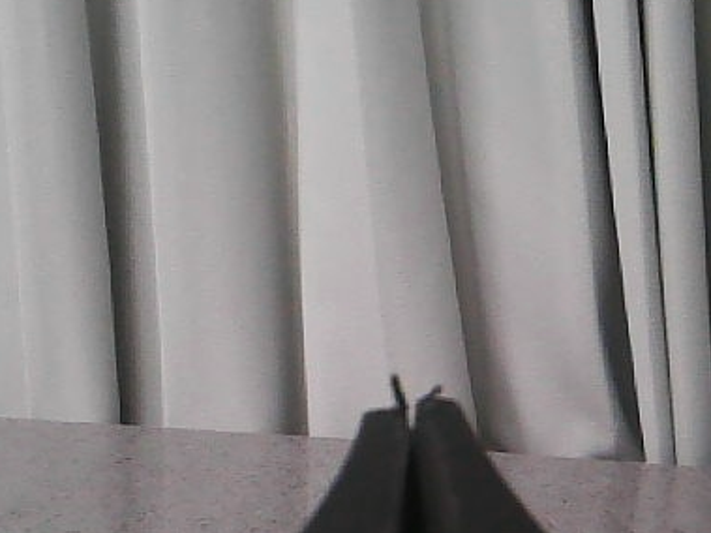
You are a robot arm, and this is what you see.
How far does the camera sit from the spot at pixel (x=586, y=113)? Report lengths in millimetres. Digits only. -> 619
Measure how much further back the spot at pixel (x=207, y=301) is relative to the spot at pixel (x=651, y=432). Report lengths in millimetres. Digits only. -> 96
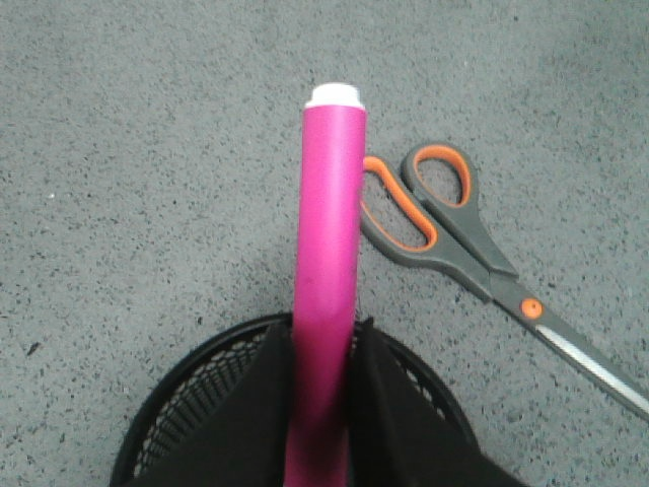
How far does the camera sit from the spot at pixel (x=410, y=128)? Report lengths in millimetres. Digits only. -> 310
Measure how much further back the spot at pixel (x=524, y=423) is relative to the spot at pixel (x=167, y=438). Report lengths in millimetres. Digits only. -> 91
